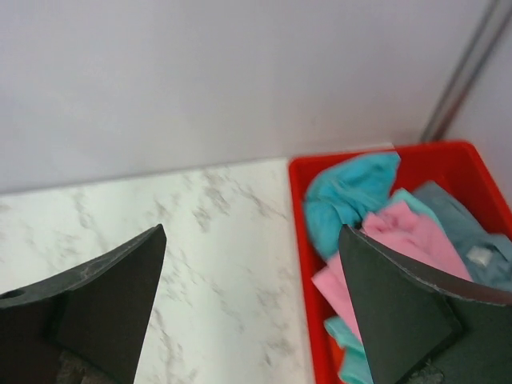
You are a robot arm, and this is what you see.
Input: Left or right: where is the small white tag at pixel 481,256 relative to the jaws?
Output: Right
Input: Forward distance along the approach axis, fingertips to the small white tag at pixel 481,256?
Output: 11.0 centimetres
